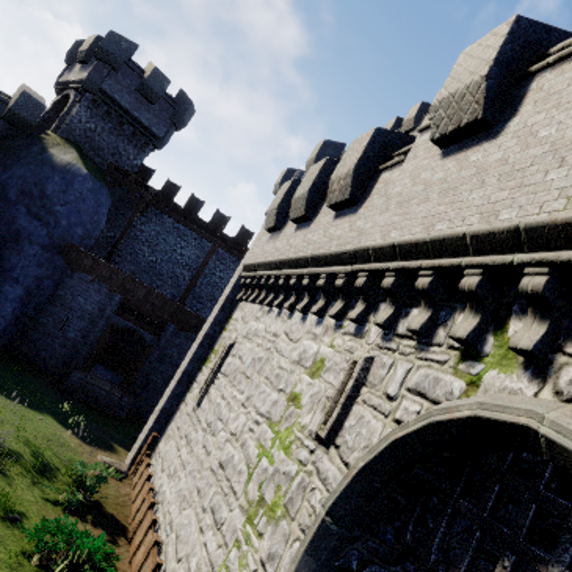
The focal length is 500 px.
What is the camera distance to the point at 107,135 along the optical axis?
95.2 feet

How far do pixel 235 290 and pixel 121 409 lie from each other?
370 inches

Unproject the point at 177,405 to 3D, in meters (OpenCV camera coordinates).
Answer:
(-3.89, 4.19, 18.38)

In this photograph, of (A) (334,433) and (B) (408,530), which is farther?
(A) (334,433)

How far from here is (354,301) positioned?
968 cm

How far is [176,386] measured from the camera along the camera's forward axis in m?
18.4

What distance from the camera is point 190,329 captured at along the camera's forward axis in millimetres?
26374

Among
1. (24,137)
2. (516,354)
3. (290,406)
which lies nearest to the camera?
(516,354)

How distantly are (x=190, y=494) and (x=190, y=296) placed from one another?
21929 mm

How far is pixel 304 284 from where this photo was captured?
38.6 feet

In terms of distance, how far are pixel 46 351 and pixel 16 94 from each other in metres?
13.3

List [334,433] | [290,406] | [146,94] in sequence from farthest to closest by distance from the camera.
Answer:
1. [146,94]
2. [290,406]
3. [334,433]

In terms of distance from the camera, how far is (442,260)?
264 inches

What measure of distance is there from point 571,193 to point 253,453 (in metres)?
7.50

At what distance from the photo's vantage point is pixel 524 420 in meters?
4.54

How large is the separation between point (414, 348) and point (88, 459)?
44.9 ft

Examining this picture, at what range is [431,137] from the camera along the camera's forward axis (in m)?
8.33

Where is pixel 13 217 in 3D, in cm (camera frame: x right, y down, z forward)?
(-1283, -332, 2328)

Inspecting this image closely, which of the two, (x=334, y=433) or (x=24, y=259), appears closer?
(x=334, y=433)

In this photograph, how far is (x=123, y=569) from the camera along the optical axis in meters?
12.4

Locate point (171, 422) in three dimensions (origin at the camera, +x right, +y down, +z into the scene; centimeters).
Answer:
(-400, 467, 1790)

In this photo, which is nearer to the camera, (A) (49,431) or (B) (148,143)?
(A) (49,431)

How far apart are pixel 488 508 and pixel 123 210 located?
30154 mm
